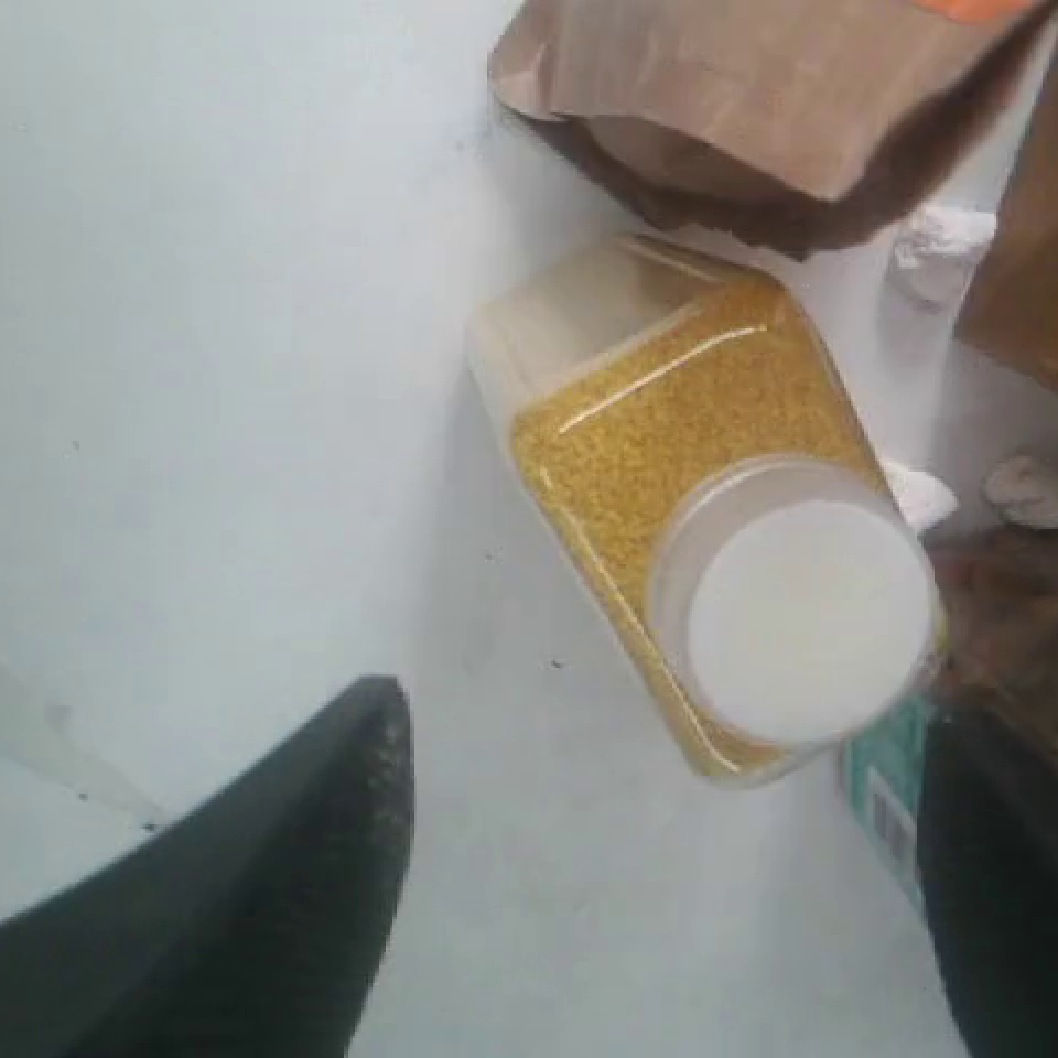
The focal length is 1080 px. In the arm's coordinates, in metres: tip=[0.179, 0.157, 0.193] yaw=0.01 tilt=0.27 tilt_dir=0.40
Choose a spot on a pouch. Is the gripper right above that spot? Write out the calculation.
Pouch: at (746, 109)
Spot straight below the gripper: (581, 594)
Error right in the image ≈ 0.022 m
Error up in the image ≈ 0.073 m
Image right, in the arm's axes = (cos(yaw), sin(yaw)) = (cos(0.01), sin(0.01)) = (1.000, 0.010)
Image up, in the arm's axes = (-sin(yaw), cos(yaw)) = (-0.010, 1.000)
Move = error right × image right + error up × image up = 0.022 × (1.000, 0.010) + 0.073 × (-0.010, 1.000) = (0.021, 0.073) m
New position = tip + move = (0.179, 0.157) + (0.021, 0.073) = (0.200, 0.230) m
Distance to move = √(0.021² + 0.073²) = 0.076 m
Lined up (within 0.02 m)? 0.076 ≥ 0.02, so no
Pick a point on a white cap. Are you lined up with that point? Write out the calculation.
White cap: at (807, 616)
Spot straight below the gripper: (581, 594)
Error right in the image ≈ 0.026 m
Error up in the image ≈ 0.006 m (as if seen from straight overhead; perspective puts the point's pixel below the landing spot)
Image right, in the arm's axes = (cos(yaw), sin(yaw)) = (cos(0.01), sin(0.01)) = (1.000, 0.010)
Image up, in the arm's axes = (-sin(yaw), cos(yaw)) = (-0.010, 1.000)
Move = error right × image right + error up × image up = 0.026 × (1.000, 0.010) + 0.006 × (-0.010, 1.000) = (0.026, 0.006) m
New position = tip + move = (0.179, 0.157) + (0.026, 0.006) = (0.205, 0.163) m
Distance to move = √(0.026² + 0.006²) = 0.027 m
Lined up (within 0.02 m)? 0.027 ≥ 0.02, so no
